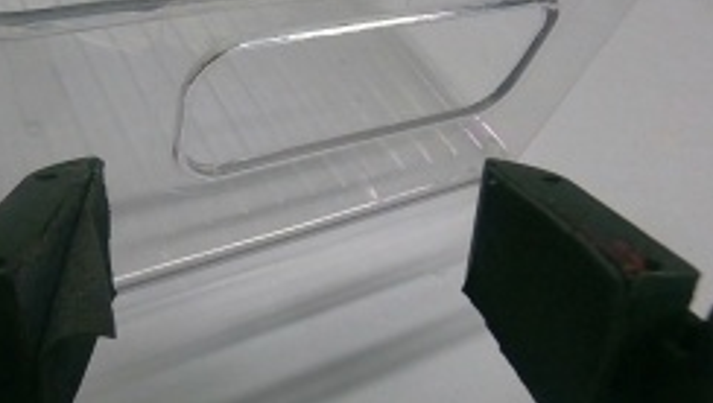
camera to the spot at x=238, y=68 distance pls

20.4 cm

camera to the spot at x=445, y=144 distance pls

21.0 cm

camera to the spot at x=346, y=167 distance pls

19.1 cm

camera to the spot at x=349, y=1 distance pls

11.3 cm

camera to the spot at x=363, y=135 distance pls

19.7 cm

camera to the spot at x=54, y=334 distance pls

7.5 cm

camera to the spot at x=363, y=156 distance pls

19.6 cm

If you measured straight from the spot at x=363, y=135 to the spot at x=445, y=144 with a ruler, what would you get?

2.9 cm

